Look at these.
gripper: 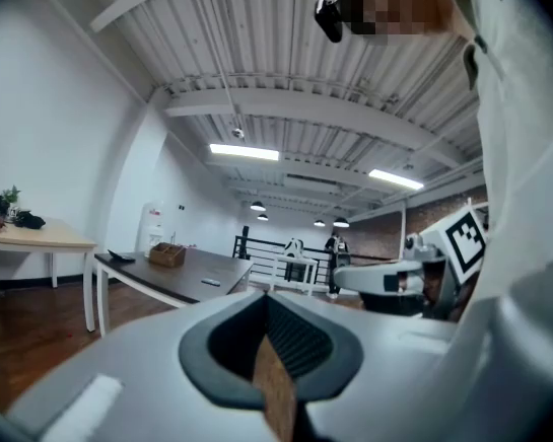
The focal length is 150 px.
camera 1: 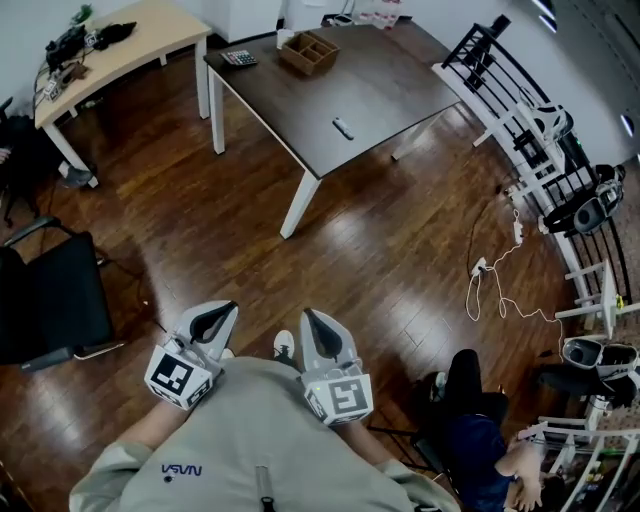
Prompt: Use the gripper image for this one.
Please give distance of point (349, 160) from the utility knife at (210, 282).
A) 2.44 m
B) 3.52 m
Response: B)

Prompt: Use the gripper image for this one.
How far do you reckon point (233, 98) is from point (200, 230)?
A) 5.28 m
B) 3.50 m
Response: B)

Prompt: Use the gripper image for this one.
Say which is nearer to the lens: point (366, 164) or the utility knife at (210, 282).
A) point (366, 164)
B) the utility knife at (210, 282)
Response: B)

